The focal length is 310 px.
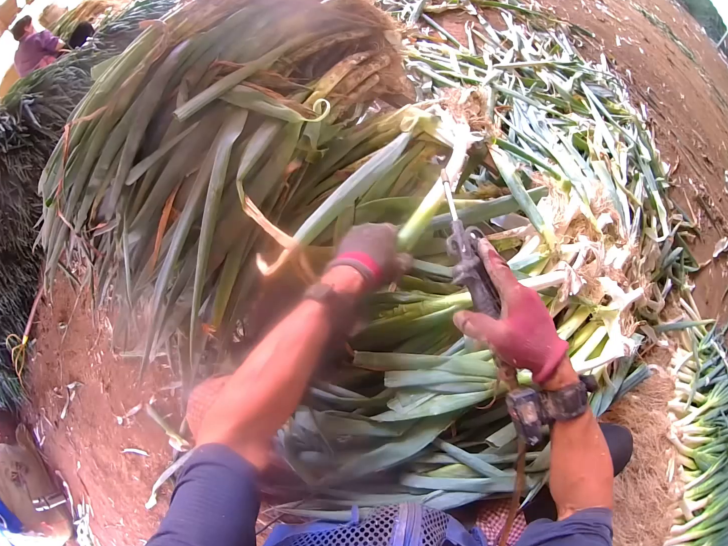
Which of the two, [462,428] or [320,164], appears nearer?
[462,428]

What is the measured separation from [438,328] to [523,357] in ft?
0.680

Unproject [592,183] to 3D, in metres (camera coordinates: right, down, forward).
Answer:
(0.543, -0.210, 0.553)

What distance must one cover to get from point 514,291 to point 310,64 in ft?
1.836

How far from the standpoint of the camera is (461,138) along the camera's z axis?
50.0cm

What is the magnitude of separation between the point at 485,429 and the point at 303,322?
1.158 feet

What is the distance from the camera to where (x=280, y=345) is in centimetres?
29.1

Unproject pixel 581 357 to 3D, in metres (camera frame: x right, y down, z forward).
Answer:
(0.390, 0.152, 0.431)

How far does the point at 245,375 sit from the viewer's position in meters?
0.267

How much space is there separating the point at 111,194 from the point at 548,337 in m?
0.638

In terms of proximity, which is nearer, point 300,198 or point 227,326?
point 227,326

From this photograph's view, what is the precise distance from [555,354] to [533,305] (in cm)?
5.7

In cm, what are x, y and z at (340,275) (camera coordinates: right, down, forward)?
(-2.6, 0.3, 34.7)

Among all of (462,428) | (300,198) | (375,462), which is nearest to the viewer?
(375,462)

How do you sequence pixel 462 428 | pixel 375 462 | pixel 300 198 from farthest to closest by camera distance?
pixel 300 198, pixel 462 428, pixel 375 462

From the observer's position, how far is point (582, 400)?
23.9 cm

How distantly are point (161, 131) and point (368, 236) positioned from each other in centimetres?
37.9

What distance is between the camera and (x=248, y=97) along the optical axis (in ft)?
1.317

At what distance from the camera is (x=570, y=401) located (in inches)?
9.61

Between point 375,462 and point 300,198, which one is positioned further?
point 300,198

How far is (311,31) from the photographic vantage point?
0.465 m

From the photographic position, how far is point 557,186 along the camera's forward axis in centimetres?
53.6

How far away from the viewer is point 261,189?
40.9cm
